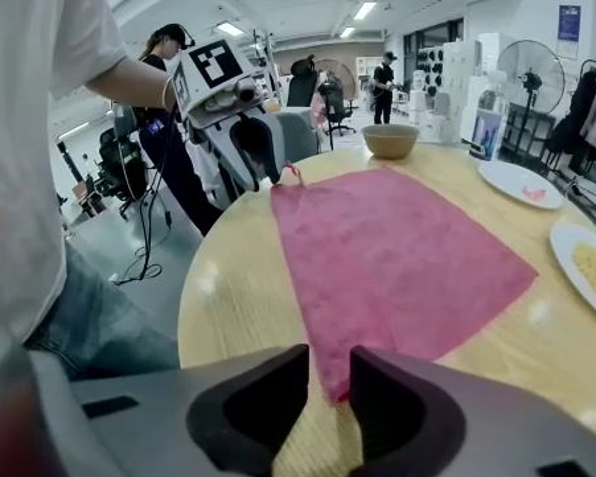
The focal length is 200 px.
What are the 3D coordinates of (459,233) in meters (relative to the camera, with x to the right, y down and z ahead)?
(0.171, -0.008, 0.170)

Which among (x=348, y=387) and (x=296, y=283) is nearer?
(x=348, y=387)

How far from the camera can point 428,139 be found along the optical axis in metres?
3.139

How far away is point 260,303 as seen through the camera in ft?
0.556

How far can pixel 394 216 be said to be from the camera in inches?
8.43

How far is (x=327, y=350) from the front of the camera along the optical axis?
12.6cm

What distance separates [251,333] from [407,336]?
0.390 ft

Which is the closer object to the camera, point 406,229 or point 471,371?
point 471,371

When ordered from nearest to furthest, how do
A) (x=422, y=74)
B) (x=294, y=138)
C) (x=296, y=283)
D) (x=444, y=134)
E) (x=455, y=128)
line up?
(x=296, y=283)
(x=294, y=138)
(x=455, y=128)
(x=444, y=134)
(x=422, y=74)

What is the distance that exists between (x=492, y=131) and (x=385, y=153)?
0.208 m

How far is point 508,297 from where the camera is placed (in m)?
0.105

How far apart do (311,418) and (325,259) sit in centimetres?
13.1

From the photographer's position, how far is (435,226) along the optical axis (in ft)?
0.610

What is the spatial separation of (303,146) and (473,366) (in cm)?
95.6

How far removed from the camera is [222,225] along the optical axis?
0.927 ft

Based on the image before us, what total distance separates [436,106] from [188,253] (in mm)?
4671

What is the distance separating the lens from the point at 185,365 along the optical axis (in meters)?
0.139

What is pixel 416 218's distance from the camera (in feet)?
0.662

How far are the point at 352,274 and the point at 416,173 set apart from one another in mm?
230

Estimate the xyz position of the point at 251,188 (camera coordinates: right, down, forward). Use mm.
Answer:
(-60, -64, 254)

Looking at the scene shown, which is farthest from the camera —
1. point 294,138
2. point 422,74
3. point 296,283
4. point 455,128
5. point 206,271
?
point 422,74

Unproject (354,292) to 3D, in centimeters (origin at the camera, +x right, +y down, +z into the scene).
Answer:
(4.6, 4.5, 15.5)

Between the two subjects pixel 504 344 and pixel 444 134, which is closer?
pixel 504 344
